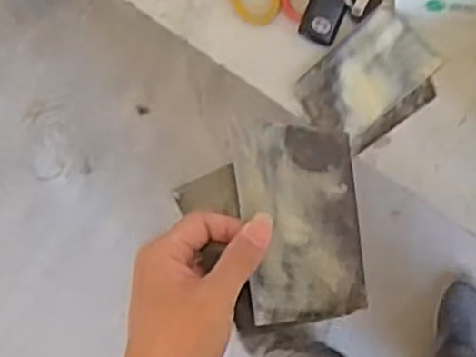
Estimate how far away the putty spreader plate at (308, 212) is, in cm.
46.3
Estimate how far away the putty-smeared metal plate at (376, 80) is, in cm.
62.5
